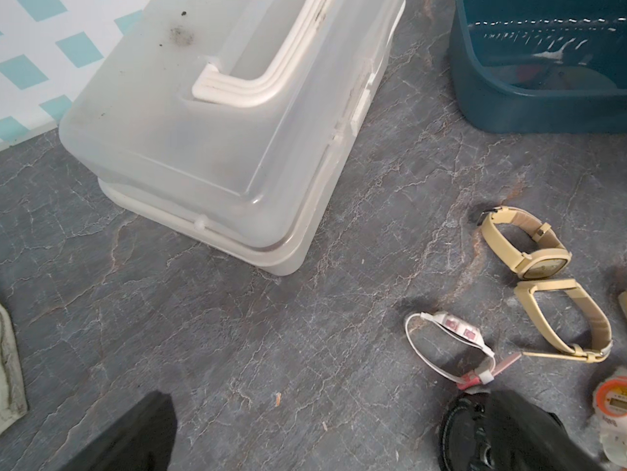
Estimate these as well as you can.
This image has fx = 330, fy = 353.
To bring the black watch at (467, 444) and the gripper together by moving only the black watch at (467, 444), which way should it go in the camera view: right or left?
(A) right
(B) left
(B) left
If you stood behind the camera looking the way it points, which hand would be on the side of the black watch at (467, 444): left or right?
(A) left
(B) right
(B) right
